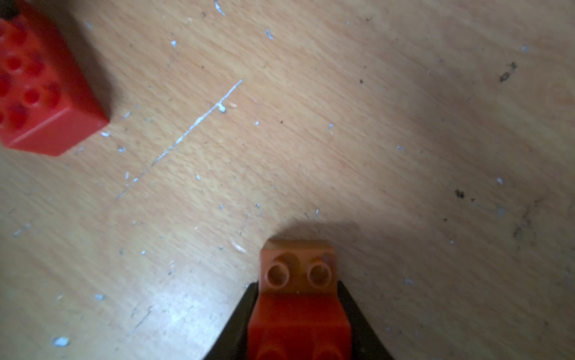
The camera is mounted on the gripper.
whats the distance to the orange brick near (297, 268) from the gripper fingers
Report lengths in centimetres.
2.0 cm.

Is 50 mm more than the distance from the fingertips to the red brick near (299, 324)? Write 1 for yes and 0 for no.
1

